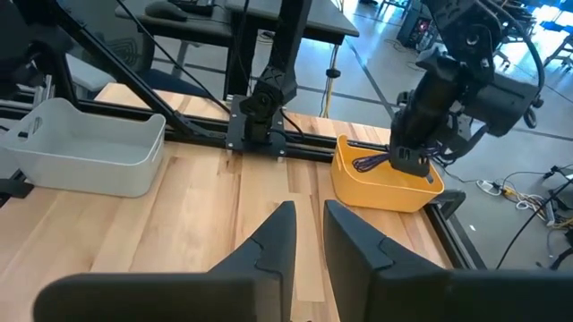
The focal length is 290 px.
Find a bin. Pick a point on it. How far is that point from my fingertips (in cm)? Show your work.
Where the fingertips would meet: at (312, 212), depth ≈ 10.9 cm
Bin: at (385, 187), depth ≈ 51.6 cm
Ahead = object depth − fingertip depth = 51.6 − 10.9 = 40.7 cm
Right of the fingertips ≈ 17.1 cm
Down from the fingertips ≈ 2.6 cm
Straight-line distance = √(ahead² + right² + down²) = √(40.7² + 17.1² + 2.6²) = 44.2 cm
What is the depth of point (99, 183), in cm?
43.4
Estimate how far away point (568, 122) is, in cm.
356.6
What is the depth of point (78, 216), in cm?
41.9
